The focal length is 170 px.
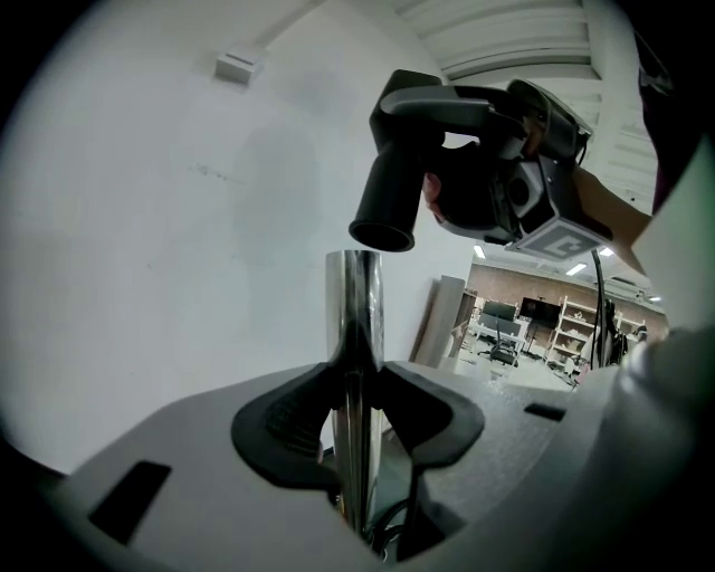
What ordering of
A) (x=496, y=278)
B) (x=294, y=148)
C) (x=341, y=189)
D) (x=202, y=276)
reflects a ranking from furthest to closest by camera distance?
(x=496, y=278)
(x=341, y=189)
(x=294, y=148)
(x=202, y=276)

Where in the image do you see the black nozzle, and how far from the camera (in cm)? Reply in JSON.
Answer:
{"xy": [391, 184], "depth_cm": 8.5}

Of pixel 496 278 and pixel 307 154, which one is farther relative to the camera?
pixel 496 278

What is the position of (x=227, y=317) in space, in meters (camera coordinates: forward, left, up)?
(0.301, 0.273, -0.068)

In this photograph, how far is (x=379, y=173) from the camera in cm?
8.9

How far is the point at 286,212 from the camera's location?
34.1 centimetres

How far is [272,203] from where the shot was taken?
0.316 m

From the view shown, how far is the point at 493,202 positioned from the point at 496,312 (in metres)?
4.163

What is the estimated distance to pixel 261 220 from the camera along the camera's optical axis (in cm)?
31.1

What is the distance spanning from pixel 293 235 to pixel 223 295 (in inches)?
7.80

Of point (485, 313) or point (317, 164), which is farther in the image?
point (485, 313)

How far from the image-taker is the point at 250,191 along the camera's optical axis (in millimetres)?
281

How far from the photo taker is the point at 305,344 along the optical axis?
448 mm

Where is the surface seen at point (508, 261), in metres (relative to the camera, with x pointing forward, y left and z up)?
(5.445, -6.141, 0.953)

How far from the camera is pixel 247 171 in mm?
264

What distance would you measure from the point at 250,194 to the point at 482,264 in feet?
26.586

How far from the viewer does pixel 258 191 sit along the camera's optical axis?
29.1 centimetres

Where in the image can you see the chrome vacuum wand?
(354,358)

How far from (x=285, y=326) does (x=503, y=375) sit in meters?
4.600
